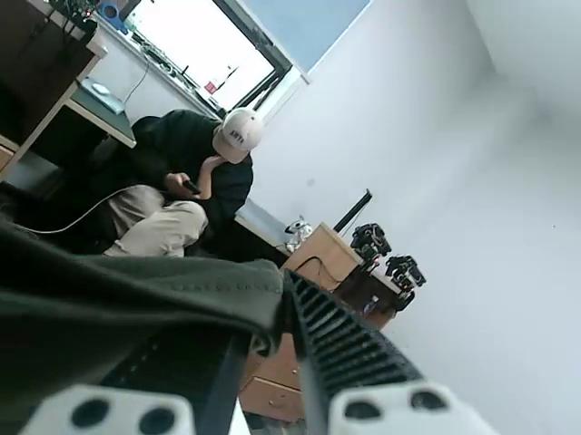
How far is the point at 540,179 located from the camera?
8.625 feet

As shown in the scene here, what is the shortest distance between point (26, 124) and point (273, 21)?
1.457 m

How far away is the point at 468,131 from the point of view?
295.7 centimetres

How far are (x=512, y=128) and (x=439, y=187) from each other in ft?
2.014

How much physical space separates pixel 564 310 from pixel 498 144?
1.176 meters

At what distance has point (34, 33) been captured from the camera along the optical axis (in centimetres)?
109.7

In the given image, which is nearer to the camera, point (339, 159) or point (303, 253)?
point (303, 253)

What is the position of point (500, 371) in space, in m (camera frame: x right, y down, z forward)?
(1.165, 0.885, 2.369)

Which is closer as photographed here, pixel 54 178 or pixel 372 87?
pixel 54 178

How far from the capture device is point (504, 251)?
2604mm

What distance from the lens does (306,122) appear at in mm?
2510

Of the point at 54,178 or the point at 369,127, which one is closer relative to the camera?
the point at 54,178

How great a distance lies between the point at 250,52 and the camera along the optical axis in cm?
232.1

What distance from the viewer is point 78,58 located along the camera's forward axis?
1.102 metres

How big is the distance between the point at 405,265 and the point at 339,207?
2.482ft

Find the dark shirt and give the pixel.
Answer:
[109, 307]

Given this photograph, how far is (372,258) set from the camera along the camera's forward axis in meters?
2.012

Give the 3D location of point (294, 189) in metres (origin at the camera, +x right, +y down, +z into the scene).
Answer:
(-0.026, -0.184, 2.670)
